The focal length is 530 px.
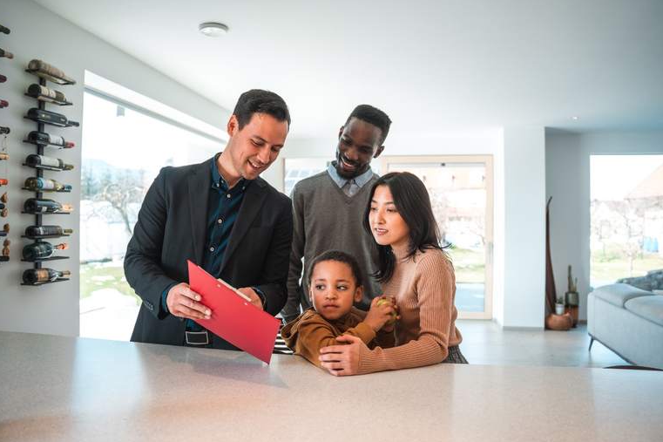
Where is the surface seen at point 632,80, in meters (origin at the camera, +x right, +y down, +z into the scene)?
(2.67, -1.25, 4.72)

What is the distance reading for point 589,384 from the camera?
3.95 feet

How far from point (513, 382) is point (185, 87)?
478 centimetres

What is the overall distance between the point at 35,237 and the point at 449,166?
6.21m

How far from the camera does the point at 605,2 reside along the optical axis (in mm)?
3085

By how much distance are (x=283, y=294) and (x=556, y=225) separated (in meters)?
6.87

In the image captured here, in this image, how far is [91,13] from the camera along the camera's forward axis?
11.1 ft

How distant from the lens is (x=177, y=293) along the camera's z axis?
4.10 feet

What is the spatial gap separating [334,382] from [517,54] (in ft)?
11.8

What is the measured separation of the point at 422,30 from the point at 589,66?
1661 millimetres

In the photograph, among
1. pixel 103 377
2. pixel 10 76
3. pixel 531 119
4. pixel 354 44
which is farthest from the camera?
pixel 531 119

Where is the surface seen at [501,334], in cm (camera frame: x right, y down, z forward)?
(218, 145, 683)

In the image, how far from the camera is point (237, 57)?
13.9ft

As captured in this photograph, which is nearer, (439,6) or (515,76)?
(439,6)

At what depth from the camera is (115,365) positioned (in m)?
1.28

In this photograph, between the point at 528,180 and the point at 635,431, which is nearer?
the point at 635,431

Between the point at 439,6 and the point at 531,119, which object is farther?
the point at 531,119

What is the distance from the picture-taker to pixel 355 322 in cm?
160

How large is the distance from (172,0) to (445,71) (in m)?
2.38

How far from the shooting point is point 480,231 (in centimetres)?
802

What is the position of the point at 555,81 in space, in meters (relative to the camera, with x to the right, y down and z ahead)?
(2.02, -1.26, 4.79)

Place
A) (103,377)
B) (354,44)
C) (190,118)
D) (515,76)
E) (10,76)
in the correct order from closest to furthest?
(103,377) < (10,76) < (354,44) < (515,76) < (190,118)

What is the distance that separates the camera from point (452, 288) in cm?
144
